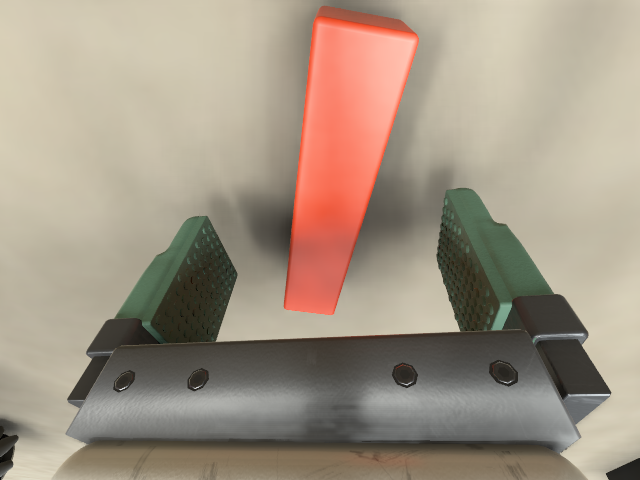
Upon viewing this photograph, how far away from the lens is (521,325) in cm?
7.0

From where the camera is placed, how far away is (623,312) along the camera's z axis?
19.5cm

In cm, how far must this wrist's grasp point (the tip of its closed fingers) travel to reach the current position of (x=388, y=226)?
4.1

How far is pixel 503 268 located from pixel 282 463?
7.0cm

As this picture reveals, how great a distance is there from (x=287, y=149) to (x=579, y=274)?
0.587 feet

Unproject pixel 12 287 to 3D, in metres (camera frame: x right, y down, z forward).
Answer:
(-0.212, 0.033, 0.207)

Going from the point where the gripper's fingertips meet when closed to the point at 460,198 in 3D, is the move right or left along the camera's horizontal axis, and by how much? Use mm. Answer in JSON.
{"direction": "right", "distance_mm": 47}

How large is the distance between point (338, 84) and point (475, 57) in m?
0.055

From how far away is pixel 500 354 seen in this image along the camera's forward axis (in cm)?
5.8

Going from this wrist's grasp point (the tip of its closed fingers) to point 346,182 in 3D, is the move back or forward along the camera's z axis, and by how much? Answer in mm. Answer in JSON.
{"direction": "back", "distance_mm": 25}

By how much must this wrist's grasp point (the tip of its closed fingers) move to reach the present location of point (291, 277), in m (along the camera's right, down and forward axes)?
(-0.016, 0.019, 0.012)

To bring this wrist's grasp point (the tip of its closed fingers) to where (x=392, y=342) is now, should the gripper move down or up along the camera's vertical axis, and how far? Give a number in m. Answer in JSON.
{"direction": "down", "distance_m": 0.023}

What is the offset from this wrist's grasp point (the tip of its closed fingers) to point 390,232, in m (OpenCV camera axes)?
(0.034, -0.003, 0.027)

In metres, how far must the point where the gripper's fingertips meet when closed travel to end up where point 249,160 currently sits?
0.048

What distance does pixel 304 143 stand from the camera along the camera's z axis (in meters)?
0.097

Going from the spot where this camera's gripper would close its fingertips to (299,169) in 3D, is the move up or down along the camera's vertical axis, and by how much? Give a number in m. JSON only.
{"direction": "up", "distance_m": 0.024}

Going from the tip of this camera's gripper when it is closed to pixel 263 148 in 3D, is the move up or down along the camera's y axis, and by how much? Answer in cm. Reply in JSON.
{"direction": "up", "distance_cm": 3.8}

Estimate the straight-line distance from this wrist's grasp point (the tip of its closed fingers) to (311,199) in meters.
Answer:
0.025

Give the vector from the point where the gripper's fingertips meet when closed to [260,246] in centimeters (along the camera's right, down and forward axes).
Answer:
(-3.6, 0.5, 3.8)

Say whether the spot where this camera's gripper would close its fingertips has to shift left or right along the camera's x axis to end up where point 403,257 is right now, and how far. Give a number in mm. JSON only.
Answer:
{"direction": "right", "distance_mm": 44}
